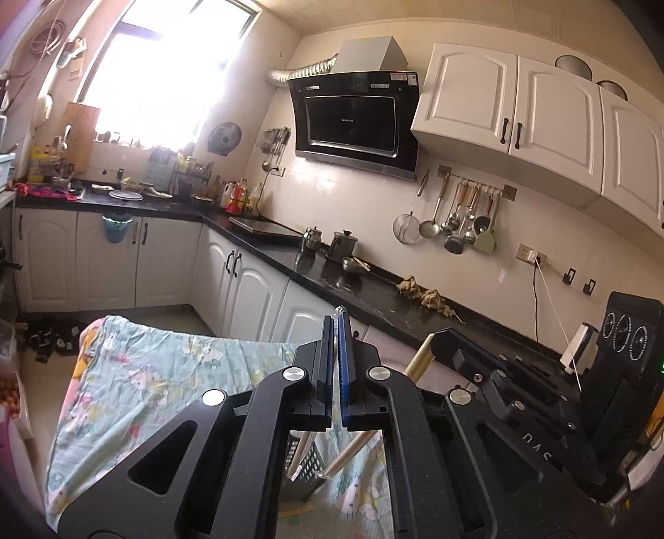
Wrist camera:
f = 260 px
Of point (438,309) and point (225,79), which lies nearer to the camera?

point (438,309)

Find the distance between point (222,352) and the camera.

about 624 millimetres

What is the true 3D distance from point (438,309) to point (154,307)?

about 1681 millimetres

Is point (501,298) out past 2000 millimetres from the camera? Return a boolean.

false

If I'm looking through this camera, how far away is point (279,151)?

about 1893 millimetres

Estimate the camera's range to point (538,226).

about 935 millimetres

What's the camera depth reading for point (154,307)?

about 1377 millimetres

